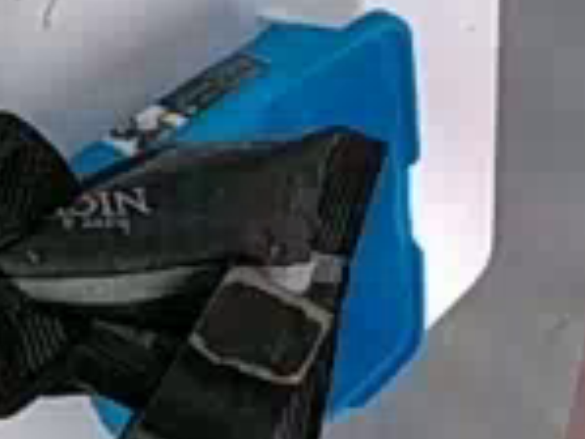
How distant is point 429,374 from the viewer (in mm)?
2954

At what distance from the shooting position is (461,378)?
3.172 metres

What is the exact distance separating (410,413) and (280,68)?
271.2cm

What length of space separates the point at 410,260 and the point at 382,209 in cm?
5.7

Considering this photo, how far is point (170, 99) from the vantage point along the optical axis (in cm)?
44.1

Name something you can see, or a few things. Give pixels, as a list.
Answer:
- black packet (198, 209)

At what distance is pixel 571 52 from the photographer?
8.202 feet

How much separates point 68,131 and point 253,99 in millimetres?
94

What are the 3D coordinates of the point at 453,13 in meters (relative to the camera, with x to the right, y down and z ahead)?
(0.116, -0.147, 0.609)

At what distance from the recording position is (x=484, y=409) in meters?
3.537

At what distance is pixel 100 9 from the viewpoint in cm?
41.1

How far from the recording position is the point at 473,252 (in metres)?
0.813

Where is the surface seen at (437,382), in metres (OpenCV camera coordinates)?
(0.532, 0.595, 3.040)

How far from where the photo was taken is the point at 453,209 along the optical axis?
0.748 m

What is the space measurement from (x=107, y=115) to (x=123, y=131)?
1.5 cm
